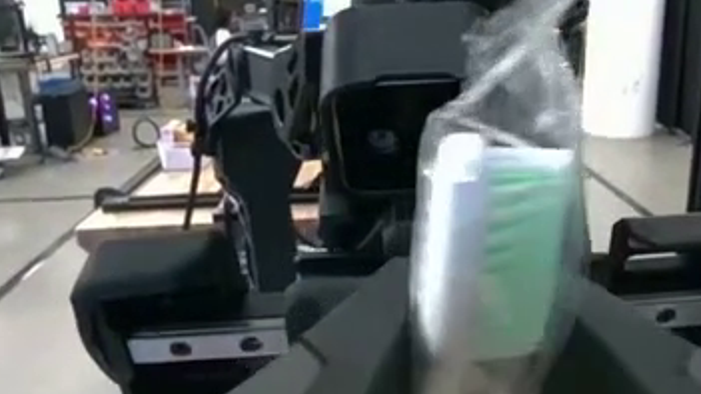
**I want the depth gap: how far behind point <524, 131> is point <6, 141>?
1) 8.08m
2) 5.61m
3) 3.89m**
2) 5.61m

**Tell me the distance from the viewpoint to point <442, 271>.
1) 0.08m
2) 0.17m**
1) 0.08m

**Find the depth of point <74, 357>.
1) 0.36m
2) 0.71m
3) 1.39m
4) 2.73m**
4) 2.73m

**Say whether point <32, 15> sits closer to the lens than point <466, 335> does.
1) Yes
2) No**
2) No

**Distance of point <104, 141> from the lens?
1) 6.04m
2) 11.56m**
1) 6.04m

